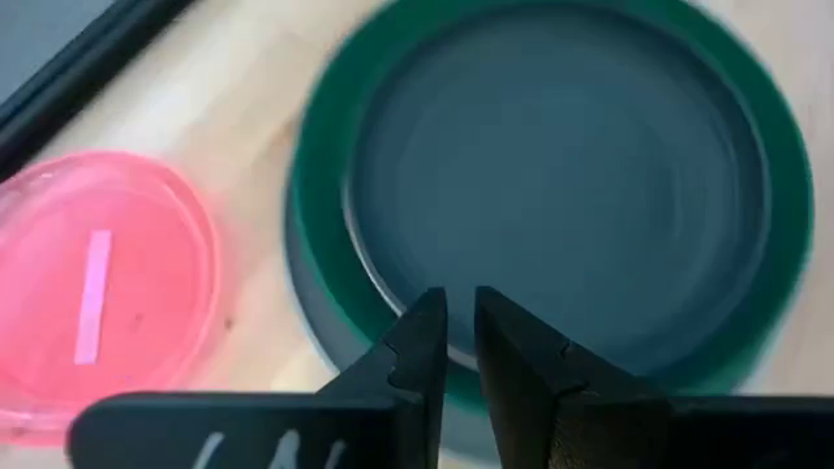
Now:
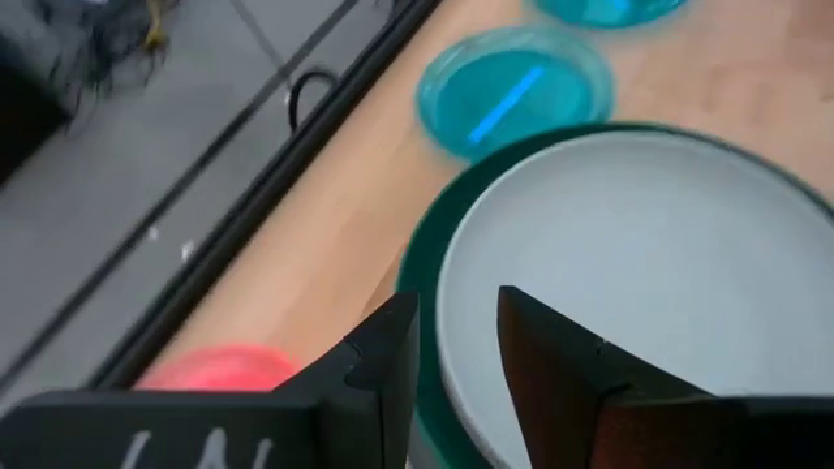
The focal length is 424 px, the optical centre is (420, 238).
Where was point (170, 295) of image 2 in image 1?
[45, 90]
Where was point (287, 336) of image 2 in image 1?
[185, 157]
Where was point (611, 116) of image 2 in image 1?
out of view
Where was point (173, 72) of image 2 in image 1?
out of view
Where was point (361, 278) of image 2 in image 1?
[276, 106]
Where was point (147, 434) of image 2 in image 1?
on the gripper
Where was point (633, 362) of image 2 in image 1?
on the gripper
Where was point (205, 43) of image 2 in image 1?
out of view
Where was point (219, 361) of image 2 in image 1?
[104, 172]
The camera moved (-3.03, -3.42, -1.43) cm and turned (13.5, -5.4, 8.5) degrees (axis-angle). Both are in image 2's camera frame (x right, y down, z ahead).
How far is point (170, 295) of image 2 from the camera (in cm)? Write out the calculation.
Same point in image 1: (45, 90)
Lens distortion: small
Without the rotation = (45, 90) rotated by (-13.5, 5.4, -8.5) degrees = (114, 249)
Disparity in x = 114 − 170 = -56 px
Pixels from centre = 114 − 420 = -306 px
Depth = (focal length × move right − pixels from centre × move ahead) / disparity = (424 × (-3.03) − (-306) × (-1.43)) / (-56) = (-1284.72 − 437.58) / (-56) = -1722.3 / (-56) = 30.8 cm
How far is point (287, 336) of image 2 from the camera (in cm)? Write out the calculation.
Same point in image 1: (185, 157)
Lens distortion: small
Without the rotation = (185, 157) rotated by (-13.5, 5.4, -8.5) degrees = (235, 290)
Disparity in x = 235 − 287 = -52 px
Pixels from centre = 235 − 420 = -185 px
Depth = (focal length × move right − pixels from centre × move ahead) / disparity = (424 × (-3.03) − (-185) × (-1.43)) / (-52) = (-1284.72 − 264.55) / (-52) = -1549.27 / (-52) = 29.8 cm
